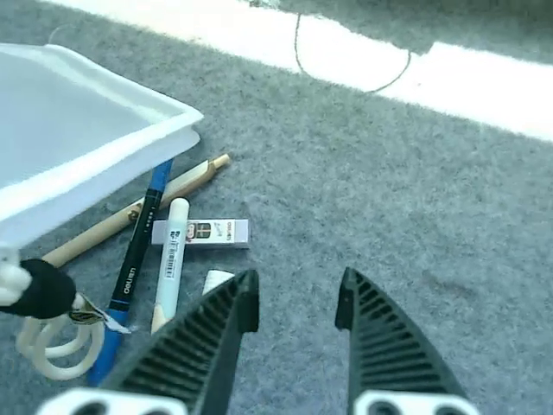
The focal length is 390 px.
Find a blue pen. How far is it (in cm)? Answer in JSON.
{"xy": [119, 304], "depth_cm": 22.8}
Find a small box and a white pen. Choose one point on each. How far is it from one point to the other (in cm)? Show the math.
Small box: pixel (206, 233), depth ≈ 24.2 cm
White pen: pixel (177, 220), depth ≈ 23.4 cm
Gap across the image ≈ 1.7 cm
Depth gap = 24.2 - 23.4 = 0.8 cm
Distance = √(gap across the image² + depth gap²) = √(1.7² + 0.8²) = 1.9 cm
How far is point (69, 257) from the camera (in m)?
0.247
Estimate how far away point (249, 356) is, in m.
0.229
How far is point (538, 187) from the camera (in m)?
0.275
